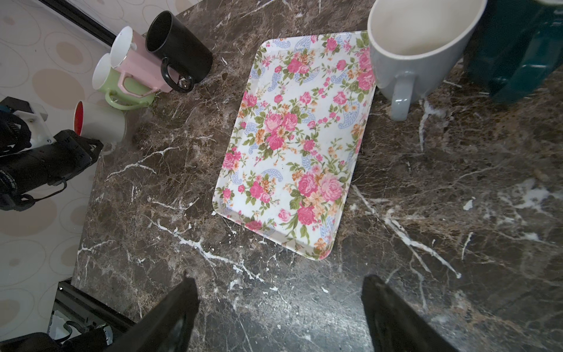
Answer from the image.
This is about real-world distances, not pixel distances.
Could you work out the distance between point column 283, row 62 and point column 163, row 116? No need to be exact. 0.33 m.
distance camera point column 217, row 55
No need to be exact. 0.43 m.
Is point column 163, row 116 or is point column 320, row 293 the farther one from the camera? Point column 163, row 116.
